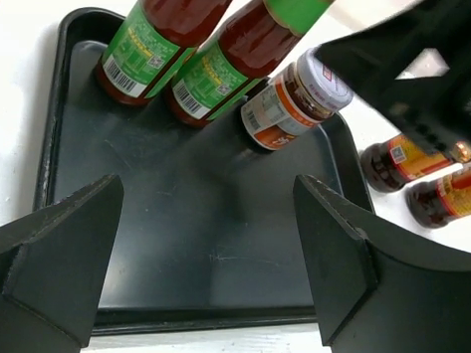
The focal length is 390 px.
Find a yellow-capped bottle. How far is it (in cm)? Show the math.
Pixel: (253, 41)
Endpoints: (248, 3), (290, 51)
Apparent size = sqrt((290 - 248)^2 + (51 - 3)^2) = 64 px
Real size ≈ 4.4 cm
Distance from the camera = focal length * real size / apparent size = 390 * 4.4 / 64 = 26.8 cm
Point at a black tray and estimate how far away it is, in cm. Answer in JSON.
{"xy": [207, 255], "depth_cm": 29.3}
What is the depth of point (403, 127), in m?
0.251
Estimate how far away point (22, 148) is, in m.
0.246
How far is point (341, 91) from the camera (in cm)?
33.8
